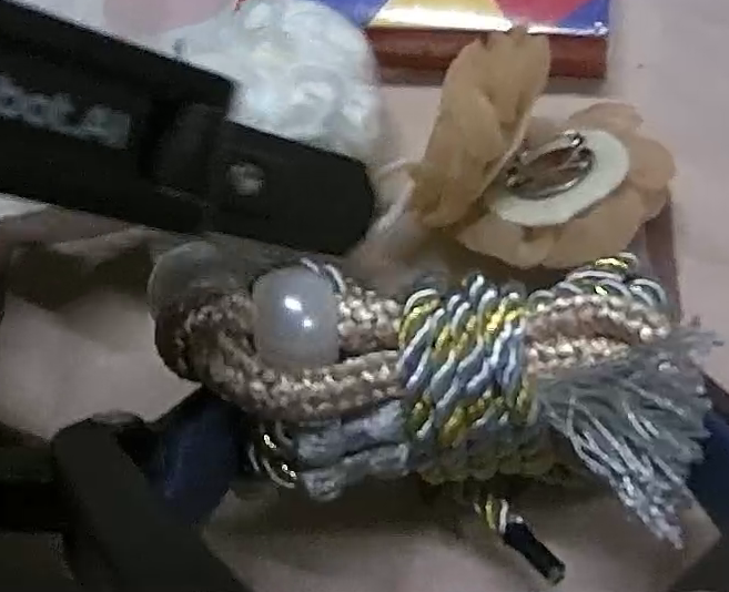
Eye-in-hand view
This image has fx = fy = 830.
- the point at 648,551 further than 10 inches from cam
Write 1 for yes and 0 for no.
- 0
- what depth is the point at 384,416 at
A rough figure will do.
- ~5 inches
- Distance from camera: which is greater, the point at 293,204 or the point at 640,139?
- the point at 640,139
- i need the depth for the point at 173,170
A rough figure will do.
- ~4 inches
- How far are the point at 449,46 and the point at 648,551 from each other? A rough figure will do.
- ~5 inches
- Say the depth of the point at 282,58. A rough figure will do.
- ~6 inches
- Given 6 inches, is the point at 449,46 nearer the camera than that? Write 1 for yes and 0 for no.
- 0
